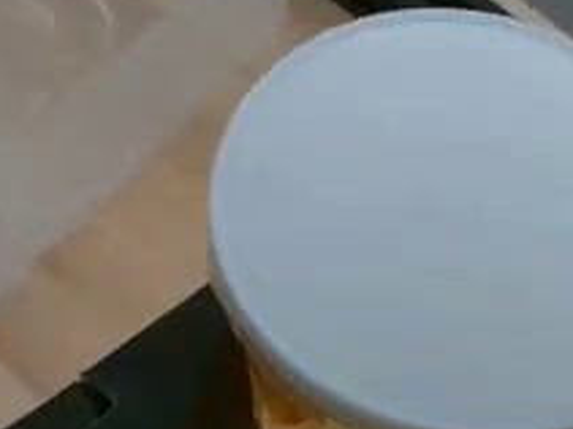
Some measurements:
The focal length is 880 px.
Q: Give me the depth of the point at <9, 61>. A rough figure will do.
A: Approximately 9 inches
Q: Estimate the camera's range to the point at <69, 202>. A rough figure will do.
A: Approximately 9 inches
Q: Work out how far the point at <327, 419> is from the camera's viewpoint. A rough figure will do.
A: Approximately 3 inches
Q: How far from the camera would you say the point at <571, 348> is? A rough figure will do.
A: Approximately 3 inches
Q: Seen from the camera, which is farther off, the point at <492, 9> or the point at <291, 386>?
A: The point at <492, 9>
Q: please estimate depth for the point at <175, 93>
A rough figure will do.
A: Approximately 9 inches
